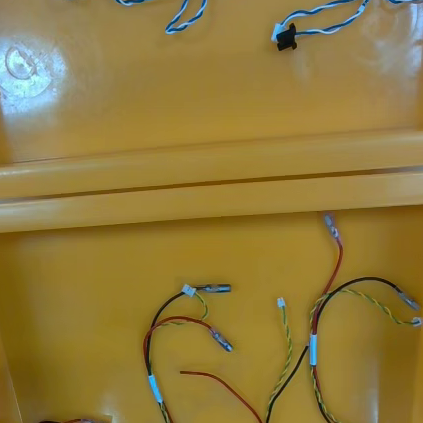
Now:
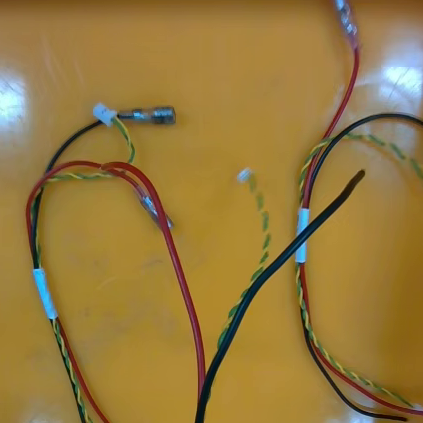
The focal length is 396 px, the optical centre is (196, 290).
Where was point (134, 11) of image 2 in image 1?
[203, 232]
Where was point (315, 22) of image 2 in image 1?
[314, 231]
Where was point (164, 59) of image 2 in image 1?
[222, 257]
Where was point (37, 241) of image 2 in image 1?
[149, 360]
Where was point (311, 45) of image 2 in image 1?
[312, 243]
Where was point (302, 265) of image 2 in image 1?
[314, 366]
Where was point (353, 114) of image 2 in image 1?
[341, 279]
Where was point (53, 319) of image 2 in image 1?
[160, 402]
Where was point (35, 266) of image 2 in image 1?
[149, 374]
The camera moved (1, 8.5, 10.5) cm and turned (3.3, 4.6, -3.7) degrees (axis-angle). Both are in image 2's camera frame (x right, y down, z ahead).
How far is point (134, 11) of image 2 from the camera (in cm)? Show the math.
In image 1: (203, 232)
Lens distortion: too large to triangulate
Estimated depth ≈ 15.1 cm
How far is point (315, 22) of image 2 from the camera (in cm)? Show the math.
In image 1: (314, 231)
Lens distortion: too large to triangulate
Estimated depth ≈ 15.1 cm
